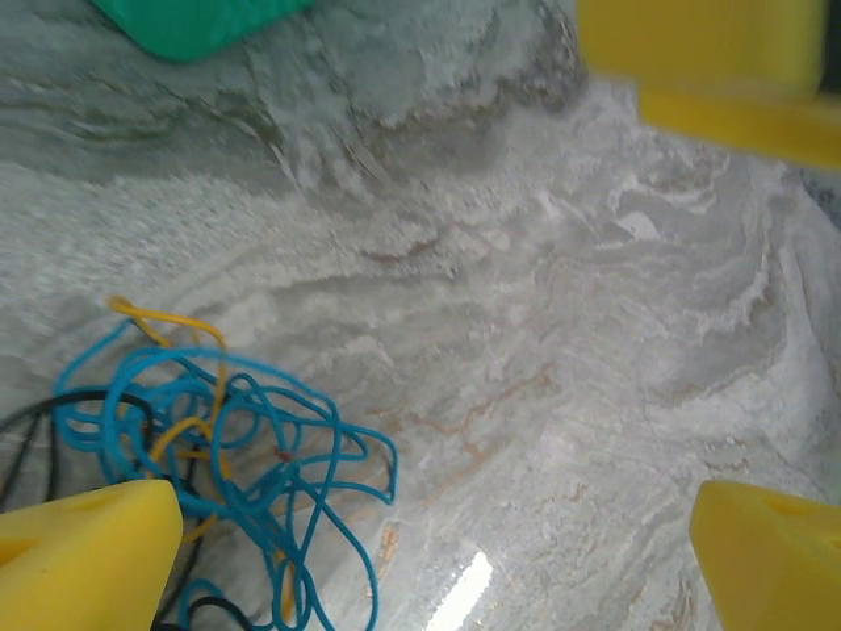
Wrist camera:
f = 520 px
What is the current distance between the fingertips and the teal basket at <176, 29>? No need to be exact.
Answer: About 0.19 metres
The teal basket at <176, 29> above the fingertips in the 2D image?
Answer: Yes
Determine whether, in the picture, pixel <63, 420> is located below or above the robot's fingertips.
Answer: Above
